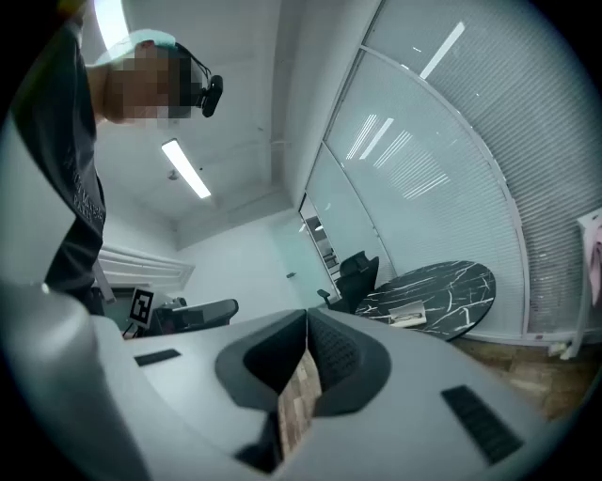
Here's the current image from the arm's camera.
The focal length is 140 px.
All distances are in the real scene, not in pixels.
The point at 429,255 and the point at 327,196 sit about 1.5 m from each other.
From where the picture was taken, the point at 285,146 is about 2.7 m away.
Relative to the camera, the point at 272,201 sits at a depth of 3.6 m.
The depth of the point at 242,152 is 2.5 m.
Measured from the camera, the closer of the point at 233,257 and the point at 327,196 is the point at 327,196.
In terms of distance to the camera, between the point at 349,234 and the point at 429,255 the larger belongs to the point at 349,234.
